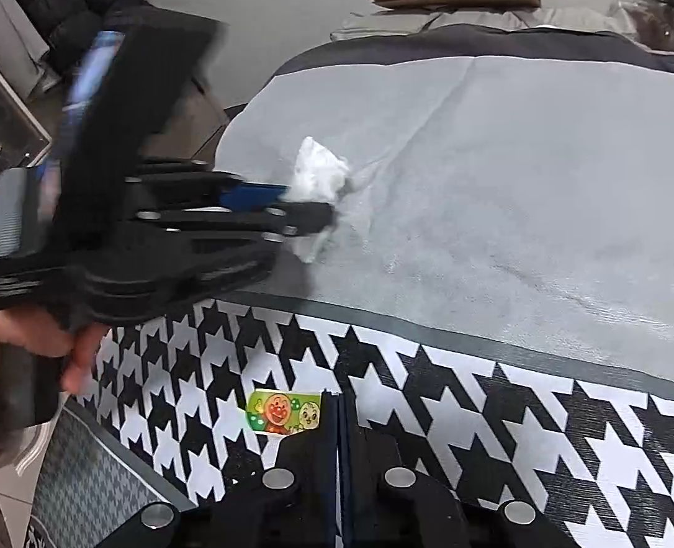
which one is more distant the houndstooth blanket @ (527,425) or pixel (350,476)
The houndstooth blanket @ (527,425).
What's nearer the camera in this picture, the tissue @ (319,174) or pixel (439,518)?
Pixel (439,518).
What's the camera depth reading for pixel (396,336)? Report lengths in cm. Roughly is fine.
About 18 cm.
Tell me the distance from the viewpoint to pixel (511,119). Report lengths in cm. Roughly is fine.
About 23 cm.
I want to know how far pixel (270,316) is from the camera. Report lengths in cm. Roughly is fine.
About 21 cm.
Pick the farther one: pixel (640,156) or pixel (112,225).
Pixel (640,156).
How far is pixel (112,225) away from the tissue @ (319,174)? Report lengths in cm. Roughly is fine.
About 14 cm.
